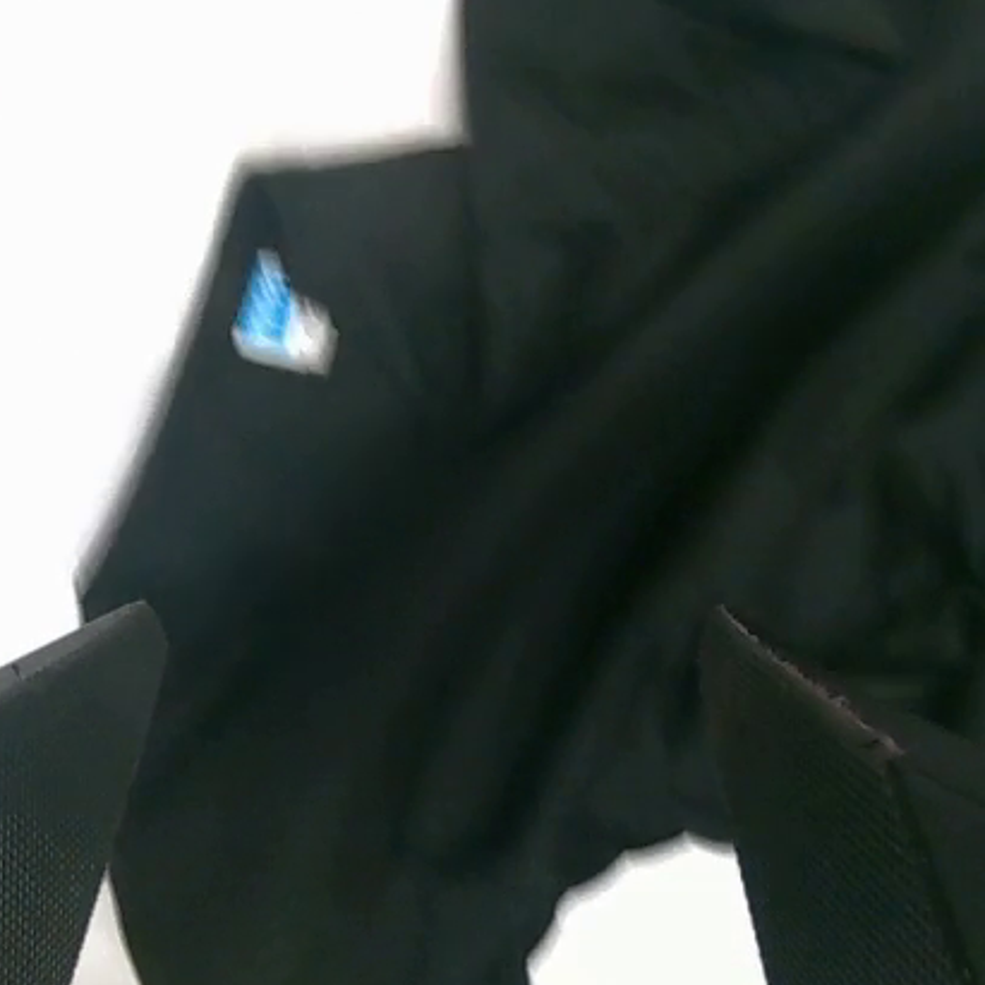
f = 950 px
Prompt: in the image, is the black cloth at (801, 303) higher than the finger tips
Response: Yes

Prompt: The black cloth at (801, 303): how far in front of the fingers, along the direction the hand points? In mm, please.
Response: 146 millimetres

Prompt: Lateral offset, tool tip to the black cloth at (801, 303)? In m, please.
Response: Right: 0.106 metres

